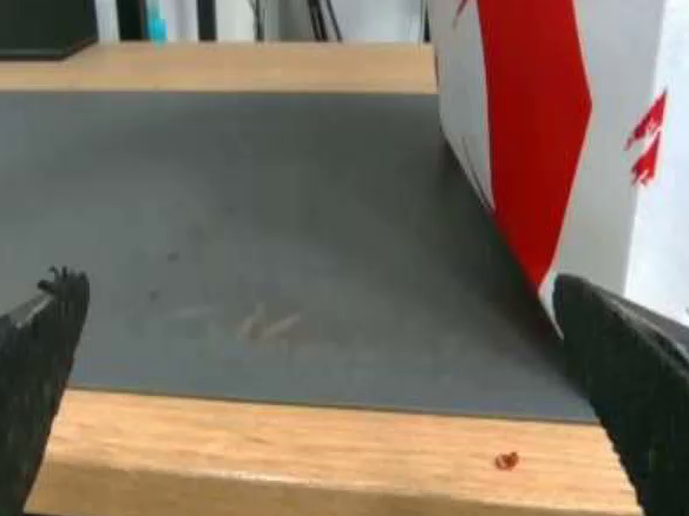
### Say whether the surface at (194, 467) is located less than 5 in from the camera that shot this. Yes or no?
No.

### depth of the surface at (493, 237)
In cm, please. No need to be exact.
36 cm.

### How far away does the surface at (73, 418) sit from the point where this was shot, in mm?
232 mm.

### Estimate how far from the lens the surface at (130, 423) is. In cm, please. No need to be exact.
23 cm.

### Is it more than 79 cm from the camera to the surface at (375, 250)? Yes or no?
No.

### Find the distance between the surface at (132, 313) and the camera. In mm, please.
283 mm.

